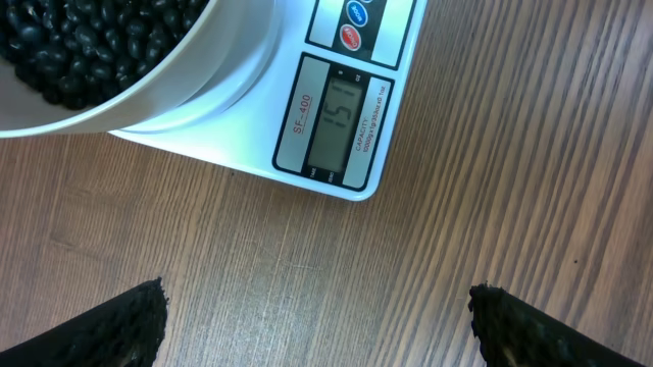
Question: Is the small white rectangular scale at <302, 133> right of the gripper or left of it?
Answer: Pretty sure it's left.

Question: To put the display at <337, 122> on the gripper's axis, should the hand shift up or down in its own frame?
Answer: You'd move up.

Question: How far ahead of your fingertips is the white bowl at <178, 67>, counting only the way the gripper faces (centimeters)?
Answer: Close to 4.5cm.

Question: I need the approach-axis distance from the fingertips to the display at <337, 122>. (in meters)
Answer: I'd say 0.113m.

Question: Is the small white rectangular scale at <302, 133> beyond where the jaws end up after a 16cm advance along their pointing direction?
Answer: No.

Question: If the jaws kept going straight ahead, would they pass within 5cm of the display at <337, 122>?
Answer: Yes.

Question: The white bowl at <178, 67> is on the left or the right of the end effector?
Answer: Left, judging by the image.

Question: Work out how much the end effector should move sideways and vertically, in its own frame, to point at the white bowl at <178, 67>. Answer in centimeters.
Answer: Go 4.9cm left and 5.9cm up.

